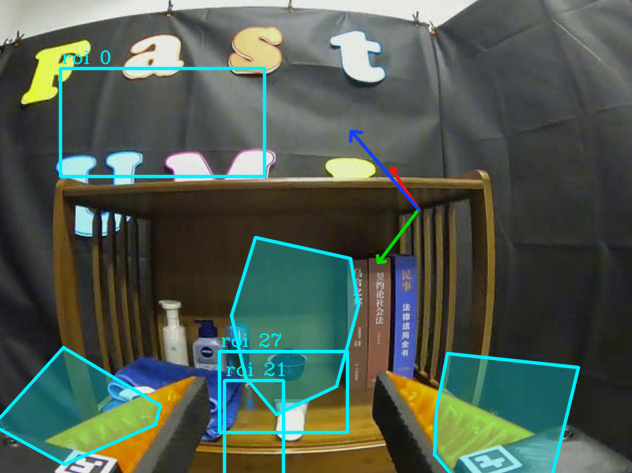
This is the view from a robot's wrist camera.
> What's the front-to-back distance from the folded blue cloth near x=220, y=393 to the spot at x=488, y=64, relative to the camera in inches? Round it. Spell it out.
Twenty-four inches.
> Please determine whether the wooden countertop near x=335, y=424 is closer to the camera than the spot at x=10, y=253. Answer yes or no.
Yes.
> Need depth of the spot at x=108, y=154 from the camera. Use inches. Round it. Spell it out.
Thirty-nine inches.
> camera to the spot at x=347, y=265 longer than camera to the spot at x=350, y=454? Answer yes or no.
Yes.
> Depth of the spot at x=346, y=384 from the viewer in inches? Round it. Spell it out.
Twenty-two inches.
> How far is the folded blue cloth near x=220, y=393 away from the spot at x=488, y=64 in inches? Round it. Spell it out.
Fifty-four inches.
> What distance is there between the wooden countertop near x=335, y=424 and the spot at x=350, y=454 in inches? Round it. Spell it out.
Three inches.
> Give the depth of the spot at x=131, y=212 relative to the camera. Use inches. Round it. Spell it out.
Twenty-one inches.
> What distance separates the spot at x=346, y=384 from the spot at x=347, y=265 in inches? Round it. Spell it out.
Ten inches.
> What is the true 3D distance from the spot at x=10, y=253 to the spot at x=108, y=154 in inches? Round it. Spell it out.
Twenty-one inches.
